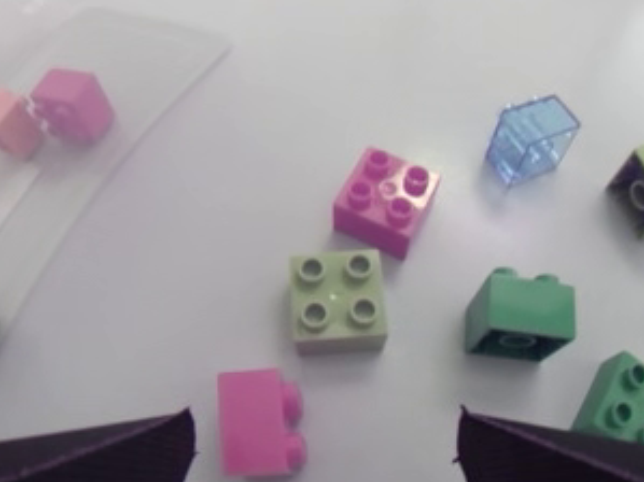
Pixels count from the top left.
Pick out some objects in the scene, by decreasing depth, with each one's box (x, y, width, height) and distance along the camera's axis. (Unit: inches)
1. pink toy brick: [30, 69, 84, 75]; 7.6 in
2. pink toy brick: [334, 148, 105, 110]; 7.0 in
3. clear blue toy brick: [487, 95, 92, 90]; 7.0 in
4. light green toy brick: [289, 250, 99, 105]; 6.5 in
5. dark green toy brick: [465, 267, 110, 95]; 5.8 in
6. pink toy brick: [218, 368, 88, 108]; 5.5 in

